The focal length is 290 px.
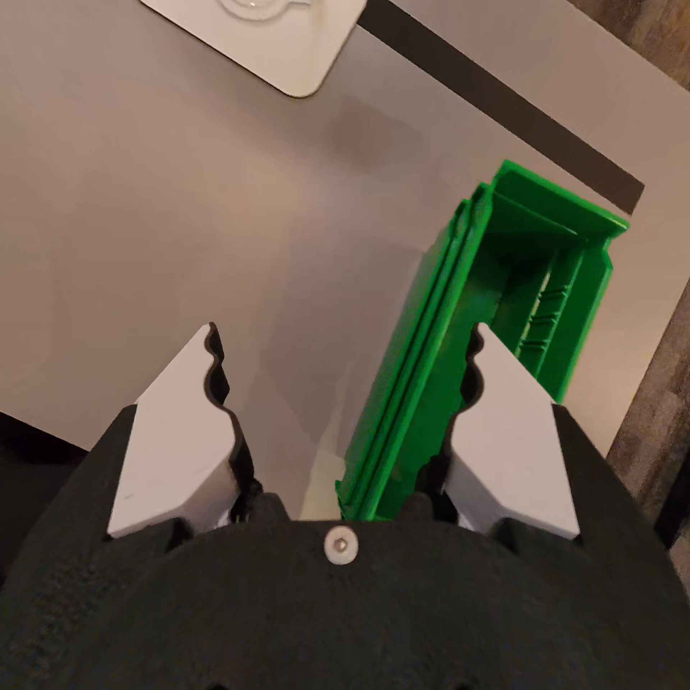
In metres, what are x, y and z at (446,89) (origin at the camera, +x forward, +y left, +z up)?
(0.356, -0.125, 0.315)

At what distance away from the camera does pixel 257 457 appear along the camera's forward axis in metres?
0.332

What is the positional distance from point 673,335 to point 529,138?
4.502 feet

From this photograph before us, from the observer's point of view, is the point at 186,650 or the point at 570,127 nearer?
the point at 186,650

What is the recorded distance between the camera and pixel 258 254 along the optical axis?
332 millimetres

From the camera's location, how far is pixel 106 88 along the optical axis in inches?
12.27

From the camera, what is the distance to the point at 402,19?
0.349 metres

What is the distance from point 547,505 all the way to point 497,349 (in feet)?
0.193

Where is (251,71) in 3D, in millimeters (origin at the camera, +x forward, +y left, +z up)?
(327, 106, 308)

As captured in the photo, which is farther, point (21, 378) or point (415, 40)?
point (415, 40)

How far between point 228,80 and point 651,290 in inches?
23.33

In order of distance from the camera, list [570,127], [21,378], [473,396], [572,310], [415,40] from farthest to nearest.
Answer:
[570,127] > [415,40] > [21,378] > [572,310] > [473,396]

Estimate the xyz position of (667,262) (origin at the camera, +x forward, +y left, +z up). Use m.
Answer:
(0.393, -0.438, 0.112)

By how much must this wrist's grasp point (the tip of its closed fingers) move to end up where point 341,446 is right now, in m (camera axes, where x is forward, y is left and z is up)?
(0.191, 0.005, -0.136)

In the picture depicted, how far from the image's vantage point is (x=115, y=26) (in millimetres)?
312

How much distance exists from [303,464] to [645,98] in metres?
0.653

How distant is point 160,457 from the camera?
68 millimetres

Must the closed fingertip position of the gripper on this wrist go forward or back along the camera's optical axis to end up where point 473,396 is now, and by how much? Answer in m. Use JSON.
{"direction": "back", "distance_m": 0.057}

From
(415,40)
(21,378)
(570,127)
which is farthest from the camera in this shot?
(570,127)

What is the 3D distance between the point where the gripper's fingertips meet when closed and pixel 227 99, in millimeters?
342

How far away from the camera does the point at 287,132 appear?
335 millimetres

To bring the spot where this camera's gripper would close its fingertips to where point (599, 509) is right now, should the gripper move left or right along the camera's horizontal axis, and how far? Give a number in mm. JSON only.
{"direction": "right", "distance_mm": 51}

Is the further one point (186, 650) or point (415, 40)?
point (415, 40)

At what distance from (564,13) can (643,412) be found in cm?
138.4

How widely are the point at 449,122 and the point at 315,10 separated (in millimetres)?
198

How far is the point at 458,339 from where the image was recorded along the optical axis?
32.4cm

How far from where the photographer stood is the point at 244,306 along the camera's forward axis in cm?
33.1
